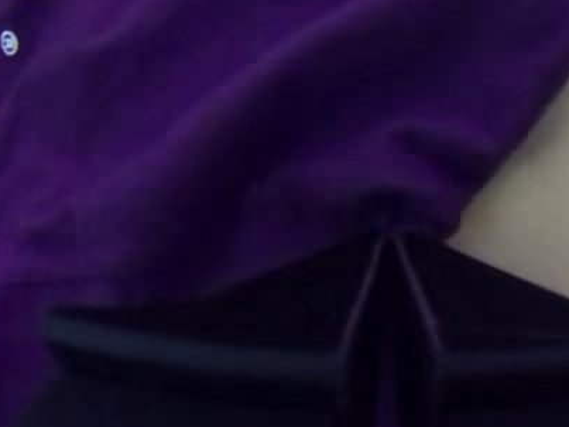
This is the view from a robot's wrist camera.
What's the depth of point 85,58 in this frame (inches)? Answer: 4.8 inches
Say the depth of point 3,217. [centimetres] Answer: 13.3 centimetres
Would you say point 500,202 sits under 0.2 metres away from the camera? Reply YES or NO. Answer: YES
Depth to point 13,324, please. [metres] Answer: 0.134 metres
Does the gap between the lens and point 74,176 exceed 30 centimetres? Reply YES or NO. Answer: NO
